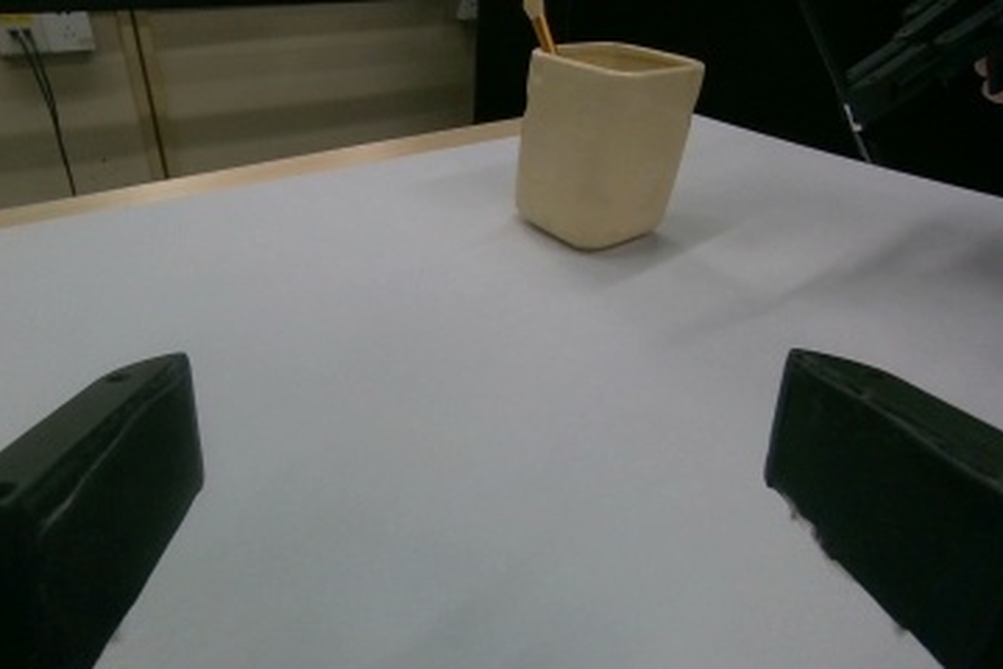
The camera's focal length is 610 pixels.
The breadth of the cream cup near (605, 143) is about 4.0 inches.
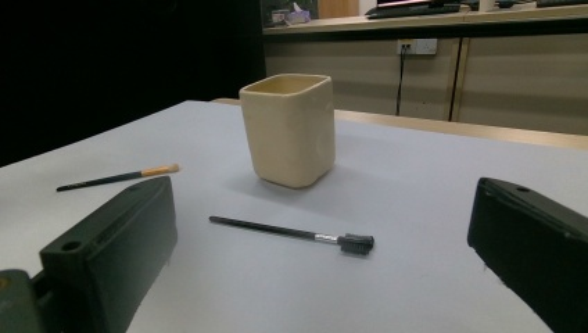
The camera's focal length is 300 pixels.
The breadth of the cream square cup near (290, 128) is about 3.7 inches.
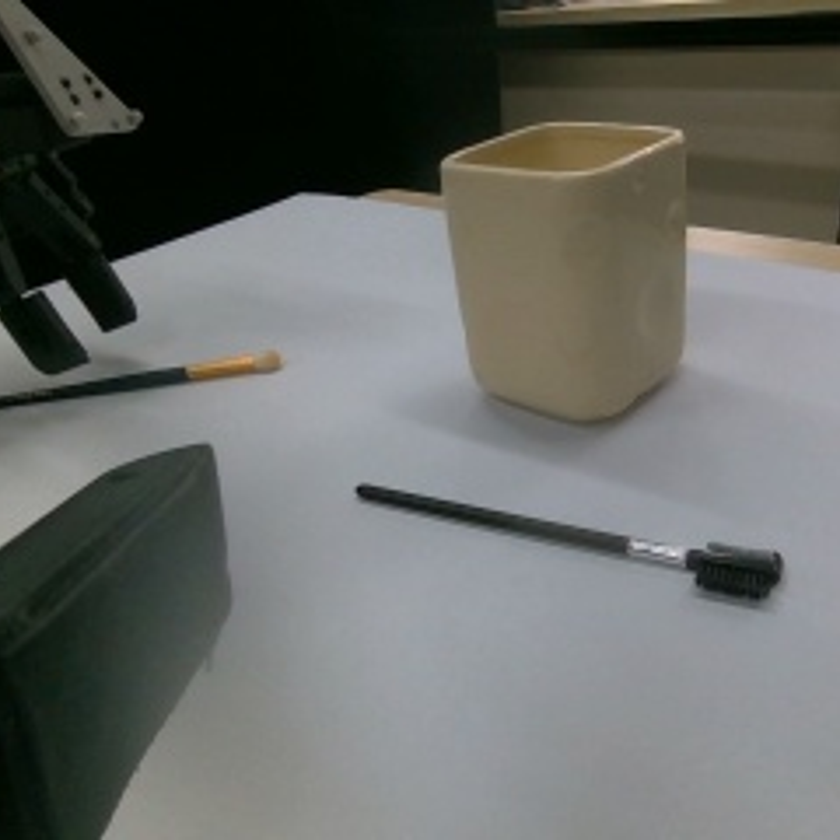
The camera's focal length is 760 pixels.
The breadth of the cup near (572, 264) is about 3.8 inches.
